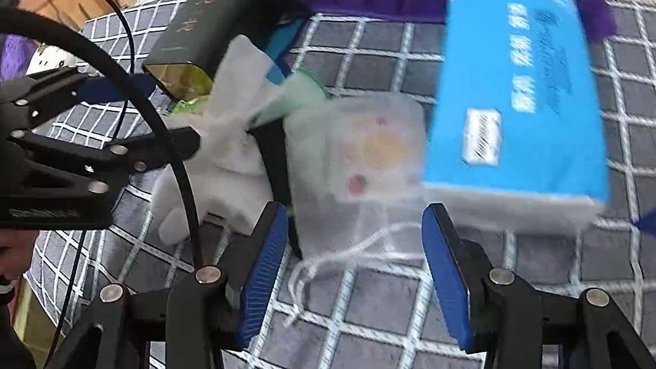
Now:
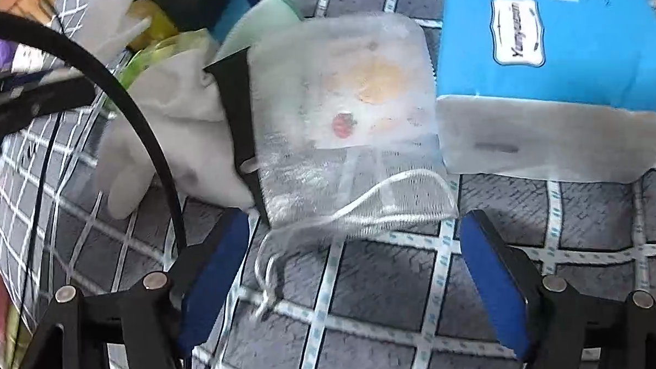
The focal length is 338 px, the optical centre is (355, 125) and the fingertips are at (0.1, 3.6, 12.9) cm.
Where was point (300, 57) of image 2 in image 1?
[326, 130]
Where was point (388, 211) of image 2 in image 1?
[388, 250]
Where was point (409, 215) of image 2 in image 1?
[403, 254]
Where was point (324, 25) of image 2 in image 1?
[344, 104]
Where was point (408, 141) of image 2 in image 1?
[405, 200]
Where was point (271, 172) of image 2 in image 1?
[303, 218]
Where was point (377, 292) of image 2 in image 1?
[378, 307]
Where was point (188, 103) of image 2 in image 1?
[235, 159]
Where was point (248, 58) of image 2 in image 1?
[284, 128]
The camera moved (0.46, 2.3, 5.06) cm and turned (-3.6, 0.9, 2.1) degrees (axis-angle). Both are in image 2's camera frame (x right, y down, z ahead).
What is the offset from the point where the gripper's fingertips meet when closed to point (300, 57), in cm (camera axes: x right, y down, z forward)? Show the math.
Match in image 1: (326, 130)
Lens distortion: small
Without the rotation = (326, 130) rotated by (3.6, -0.9, -2.1) degrees = (320, 110)
Disparity in y = 110 - 57 = 53 px
Pixels from centre = 110 - 125 = -15 px
Depth = (focal length * move down - pixels from centre * move ahead) / disparity = (338 * 2.3 - (-15) * 5.06) / 53 = (777.4 - (-75.9)) / 53 = 853.3 / 53 = 16.1 cm
Right of the camera = (x - centre x) * depth / focal length = (300 - 355) * 16.1 / 338 = -2.6 cm
Down from the camera = (y - centre y) * depth / focal length = (57 - 125) * 16.1 / 338 = -3.2 cm
From the fingertips = (right, down, depth) - fingertips = (-2.6, -3.2, 16.1) - (0.1, 3.6, 12.9) = (-2.7, -6.8, 3.2) cm
Would the fingertips close on that exact spot? no
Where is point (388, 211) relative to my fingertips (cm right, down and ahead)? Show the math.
Match in image 1: (388, 250)
Lens distortion: too large to triangulate
Estimated depth ≈ 11.9 cm
Right of the camera = (x - centre x) * depth / focal length = (388 - 355) * 11.9 / 338 = 1.2 cm
Down from the camera = (y - centre y) * depth / focal length = (211 - 125) * 11.9 / 338 = 3.0 cm
From the fingertips = (right, down, depth) - fingertips = (1.2, 3.0, 11.9) - (0.1, 3.6, 12.9) = (1.1, -0.6, -1.0) cm
Would the fingertips close on that exact spot? yes
